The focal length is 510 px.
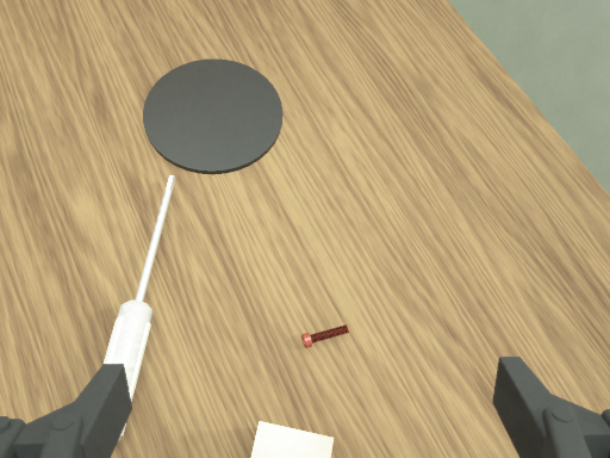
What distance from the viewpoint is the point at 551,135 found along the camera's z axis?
0.351 meters

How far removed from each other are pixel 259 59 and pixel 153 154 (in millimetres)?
104

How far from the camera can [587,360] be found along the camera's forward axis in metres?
0.286

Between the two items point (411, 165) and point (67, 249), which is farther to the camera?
point (411, 165)

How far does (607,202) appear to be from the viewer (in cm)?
33.1

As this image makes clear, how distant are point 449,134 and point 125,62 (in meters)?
0.226

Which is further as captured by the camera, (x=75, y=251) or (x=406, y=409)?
(x=75, y=251)

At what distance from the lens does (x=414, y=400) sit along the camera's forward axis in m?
0.269

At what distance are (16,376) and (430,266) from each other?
0.231 m

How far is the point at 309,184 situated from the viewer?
0.320 m

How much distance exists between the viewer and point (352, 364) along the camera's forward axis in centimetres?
27.5

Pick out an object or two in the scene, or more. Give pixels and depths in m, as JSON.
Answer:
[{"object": "coaster", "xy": [212, 116], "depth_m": 0.332}, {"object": "screwdriver", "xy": [137, 311], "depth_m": 0.261}, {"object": "bolt", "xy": [323, 335], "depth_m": 0.275}]

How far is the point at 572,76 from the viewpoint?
684mm

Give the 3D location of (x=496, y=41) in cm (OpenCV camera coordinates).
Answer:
(29.2, -28.7, 78.3)

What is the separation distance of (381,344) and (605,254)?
0.154 meters

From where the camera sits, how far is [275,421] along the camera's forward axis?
260 millimetres

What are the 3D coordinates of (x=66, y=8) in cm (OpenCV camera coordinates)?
(-17.1, -15.7, 36.7)

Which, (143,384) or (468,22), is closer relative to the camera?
(143,384)
